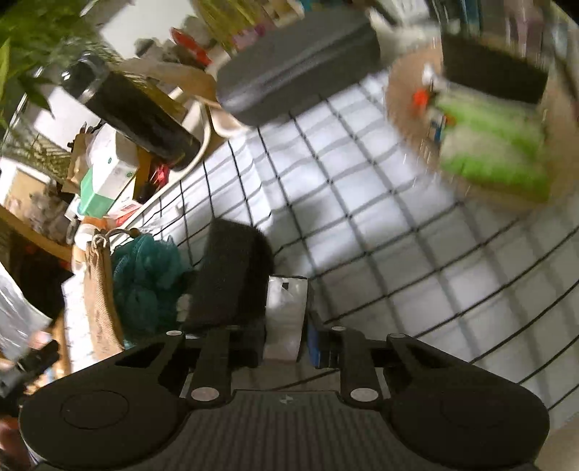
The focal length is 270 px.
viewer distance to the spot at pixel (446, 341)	16.9 centimeters
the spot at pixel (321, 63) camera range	23.4 centimeters
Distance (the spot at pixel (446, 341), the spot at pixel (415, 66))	28.9 centimeters
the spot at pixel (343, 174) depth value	25.2 centimeters
